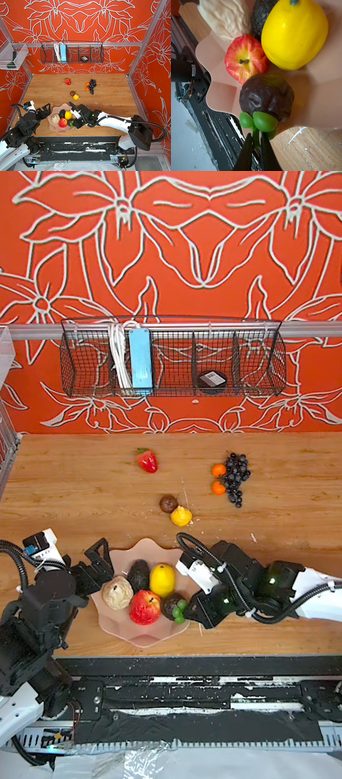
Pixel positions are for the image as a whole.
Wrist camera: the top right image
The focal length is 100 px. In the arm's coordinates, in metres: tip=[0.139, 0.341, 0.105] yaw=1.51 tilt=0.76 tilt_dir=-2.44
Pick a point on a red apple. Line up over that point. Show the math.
Red apple: pixel (246, 59)
Where the gripper would land: (255, 137)
Offset right in the image ≈ -0.025 m
Offset up in the image ≈ 0.082 m
Image right, in the arm's axes = (cos(yaw), sin(yaw)) = (cos(1.51), sin(1.51)) = (0.061, 0.998)
Image up, in the arm's axes = (-sin(yaw), cos(yaw)) = (-0.998, 0.061)
Move = offset right · image right + offset up · image up = -0.025 · (0.061, 0.998) + 0.082 · (-0.998, 0.061) = (-0.083, -0.020) m
Target = tip + move = (0.139, 0.341) + (-0.083, -0.020) = (0.056, 0.321) m
Length of the move = √((-0.083)² + (-0.020)²) = 0.085 m
Lined up already (within 0.02 m)? 0.085 ≥ 0.02, so no
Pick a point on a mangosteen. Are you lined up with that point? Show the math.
Mangosteen: pixel (266, 96)
Where the gripper would land: (255, 137)
Offset right in the image ≈ 0.014 m
Offset up in the image ≈ 0.039 m
Image right, in the arm's axes = (cos(yaw), sin(yaw)) = (cos(1.51), sin(1.51)) = (0.061, 0.998)
Image up, in the arm's axes = (-sin(yaw), cos(yaw)) = (-0.998, 0.061)
Move = offset right · image right + offset up · image up = 0.014 · (0.061, 0.998) + 0.039 · (-0.998, 0.061) = (-0.038, 0.016) m
Target = tip + move = (0.139, 0.341) + (-0.038, 0.016) = (0.101, 0.357) m
Length of the move = √((-0.038)² + 0.016²) = 0.041 m
Lined up (within 0.02 m)? 0.041 ≥ 0.02, so no
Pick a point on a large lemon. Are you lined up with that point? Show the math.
Large lemon: pixel (294, 33)
Where the gripper would land: (255, 137)
Offset right in the image ≈ 0.039 m
Offset up in the image ≈ 0.090 m
Image right, in the arm's axes = (cos(yaw), sin(yaw)) = (cos(1.51), sin(1.51)) = (0.061, 0.998)
Image up, in the arm's axes = (-sin(yaw), cos(yaw)) = (-0.998, 0.061)
Move = offset right · image right + offset up · image up = 0.039 · (0.061, 0.998) + 0.090 · (-0.998, 0.061) = (-0.087, 0.044) m
Target = tip + move = (0.139, 0.341) + (-0.087, 0.044) = (0.052, 0.385) m
Length of the move = √((-0.087)² + 0.044²) = 0.097 m
Lined up (within 0.02 m)? 0.097 ≥ 0.02, so no
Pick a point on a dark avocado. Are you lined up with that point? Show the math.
Dark avocado: pixel (258, 17)
Where the gripper would land: (255, 137)
Offset right in the image ≈ -0.012 m, after correcting for the viewing angle (in raw pixels, the point is right of the landing spot)
Offset up in the image ≈ 0.136 m
Image right, in the arm's axes = (cos(yaw), sin(yaw)) = (cos(1.51), sin(1.51)) = (0.061, 0.998)
Image up, in the arm's axes = (-sin(yaw), cos(yaw)) = (-0.998, 0.061)
Move = offset right · image right + offset up · image up = -0.012 · (0.061, 0.998) + 0.136 · (-0.998, 0.061) = (-0.136, -0.004) m
Target = tip + move = (0.139, 0.341) + (-0.136, -0.004) = (0.003, 0.337) m
Length of the move = √((-0.136)² + (-0.004)²) = 0.136 m
Lined up (within 0.02 m)? 0.136 ≥ 0.02, so no
